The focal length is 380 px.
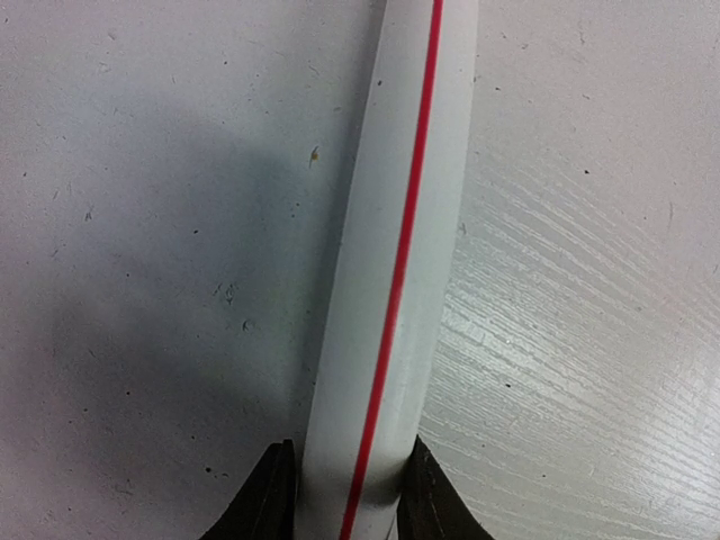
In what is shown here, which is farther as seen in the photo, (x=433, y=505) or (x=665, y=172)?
(x=665, y=172)

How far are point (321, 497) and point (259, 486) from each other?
0.026 m

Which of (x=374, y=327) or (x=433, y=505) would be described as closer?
(x=433, y=505)

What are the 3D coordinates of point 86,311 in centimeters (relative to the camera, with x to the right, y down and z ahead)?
(-8.1, 1.5, 9.8)

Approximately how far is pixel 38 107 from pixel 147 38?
0.051 meters

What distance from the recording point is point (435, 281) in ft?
0.296

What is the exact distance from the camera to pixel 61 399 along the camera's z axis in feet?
0.317

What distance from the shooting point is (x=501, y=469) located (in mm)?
93

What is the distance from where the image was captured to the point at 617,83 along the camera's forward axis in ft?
0.319

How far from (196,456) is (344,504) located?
0.045 metres

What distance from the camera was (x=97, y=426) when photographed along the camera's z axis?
0.315 feet

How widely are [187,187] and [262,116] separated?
2.9cm

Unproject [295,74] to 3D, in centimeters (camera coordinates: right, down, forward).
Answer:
(-1.6, -5.3, 9.9)

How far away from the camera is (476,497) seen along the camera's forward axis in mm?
93

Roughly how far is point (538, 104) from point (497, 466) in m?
0.106

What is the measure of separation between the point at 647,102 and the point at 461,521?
13.7 centimetres

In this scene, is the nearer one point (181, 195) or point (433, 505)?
point (433, 505)

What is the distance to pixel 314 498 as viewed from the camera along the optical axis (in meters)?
0.084

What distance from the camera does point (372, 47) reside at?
0.099m

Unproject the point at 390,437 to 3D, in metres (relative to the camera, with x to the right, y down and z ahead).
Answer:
(0.010, 0.041, 0.084)

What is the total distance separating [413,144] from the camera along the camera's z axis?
89mm
